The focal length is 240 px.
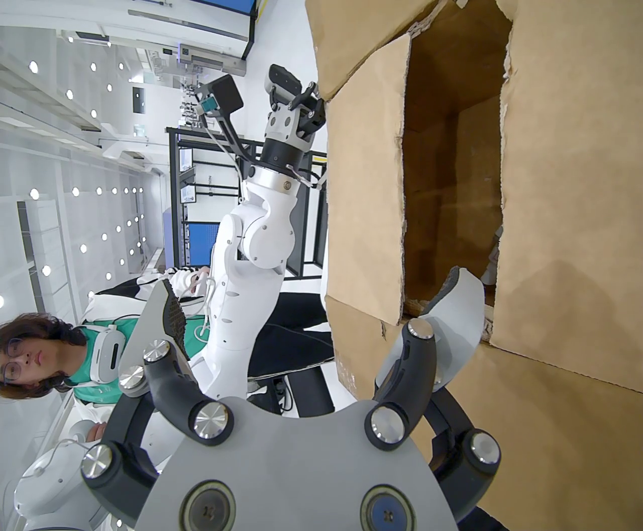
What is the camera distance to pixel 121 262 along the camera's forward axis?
5.43m

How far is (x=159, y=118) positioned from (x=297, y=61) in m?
3.96

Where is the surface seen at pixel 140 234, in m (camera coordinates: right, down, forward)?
(-3.760, -0.505, 5.420)

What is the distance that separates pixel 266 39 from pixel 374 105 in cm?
413.6

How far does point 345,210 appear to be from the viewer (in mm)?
262

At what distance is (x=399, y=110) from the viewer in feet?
0.60

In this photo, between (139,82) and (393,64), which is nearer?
(393,64)

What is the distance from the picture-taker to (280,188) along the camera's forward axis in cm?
32.1

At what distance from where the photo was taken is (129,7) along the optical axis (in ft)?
10.00

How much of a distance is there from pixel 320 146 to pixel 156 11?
12.089 ft

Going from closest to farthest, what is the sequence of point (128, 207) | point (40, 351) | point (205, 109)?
point (205, 109) → point (40, 351) → point (128, 207)

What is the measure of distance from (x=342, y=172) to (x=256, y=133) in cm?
397.6

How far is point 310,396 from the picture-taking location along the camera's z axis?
3.755ft

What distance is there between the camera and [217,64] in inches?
160.47

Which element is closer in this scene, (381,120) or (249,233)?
(381,120)

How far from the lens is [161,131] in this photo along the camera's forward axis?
16.183 feet

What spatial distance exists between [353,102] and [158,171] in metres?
6.19

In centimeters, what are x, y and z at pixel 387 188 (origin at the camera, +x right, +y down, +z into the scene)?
(6.9, -5.9, 20.5)

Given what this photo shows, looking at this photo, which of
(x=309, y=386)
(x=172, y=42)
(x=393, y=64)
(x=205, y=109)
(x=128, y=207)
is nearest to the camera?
(x=393, y=64)

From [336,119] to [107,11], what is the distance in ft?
16.75

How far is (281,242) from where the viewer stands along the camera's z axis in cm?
33.8

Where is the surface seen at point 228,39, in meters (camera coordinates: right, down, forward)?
(-1.247, -3.504, 3.688)

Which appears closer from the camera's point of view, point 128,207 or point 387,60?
point 387,60
